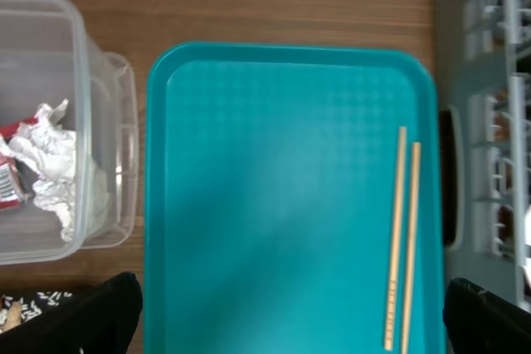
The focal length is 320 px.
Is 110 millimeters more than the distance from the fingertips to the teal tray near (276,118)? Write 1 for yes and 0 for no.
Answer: 0
